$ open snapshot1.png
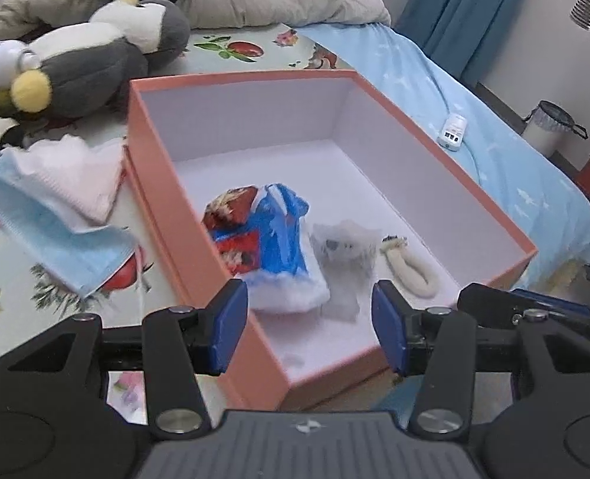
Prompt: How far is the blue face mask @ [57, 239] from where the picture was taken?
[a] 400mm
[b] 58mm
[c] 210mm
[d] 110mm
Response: a

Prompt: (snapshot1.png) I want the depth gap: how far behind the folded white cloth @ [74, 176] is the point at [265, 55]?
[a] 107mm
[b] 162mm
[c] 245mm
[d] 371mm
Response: d

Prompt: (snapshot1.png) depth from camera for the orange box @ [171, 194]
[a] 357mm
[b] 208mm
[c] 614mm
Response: a

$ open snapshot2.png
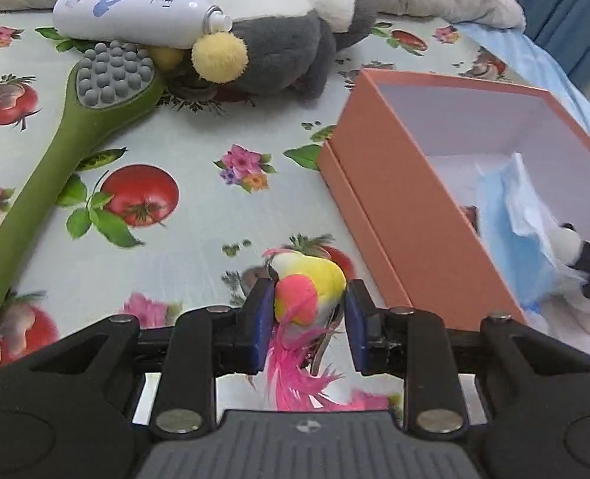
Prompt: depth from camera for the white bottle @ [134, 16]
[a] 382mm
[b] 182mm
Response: a

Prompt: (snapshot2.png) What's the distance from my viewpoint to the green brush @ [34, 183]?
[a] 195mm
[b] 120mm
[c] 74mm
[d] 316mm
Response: d

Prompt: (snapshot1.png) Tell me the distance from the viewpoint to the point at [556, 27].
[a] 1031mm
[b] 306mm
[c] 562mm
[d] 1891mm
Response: d

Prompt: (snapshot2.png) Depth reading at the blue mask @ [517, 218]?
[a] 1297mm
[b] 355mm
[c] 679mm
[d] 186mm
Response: b

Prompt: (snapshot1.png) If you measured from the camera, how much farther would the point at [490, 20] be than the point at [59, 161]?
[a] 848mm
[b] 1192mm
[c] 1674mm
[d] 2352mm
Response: c

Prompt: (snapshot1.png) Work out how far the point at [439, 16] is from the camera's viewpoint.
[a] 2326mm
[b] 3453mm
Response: a

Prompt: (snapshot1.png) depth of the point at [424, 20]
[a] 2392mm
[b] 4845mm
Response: a

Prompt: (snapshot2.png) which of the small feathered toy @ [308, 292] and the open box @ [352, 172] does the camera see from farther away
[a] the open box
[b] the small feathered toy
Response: a

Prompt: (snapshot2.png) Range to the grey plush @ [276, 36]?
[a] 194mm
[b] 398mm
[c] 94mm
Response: b

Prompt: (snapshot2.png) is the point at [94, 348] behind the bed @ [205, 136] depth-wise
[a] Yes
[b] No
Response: b

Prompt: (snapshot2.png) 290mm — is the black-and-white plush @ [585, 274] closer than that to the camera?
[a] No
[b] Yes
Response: a

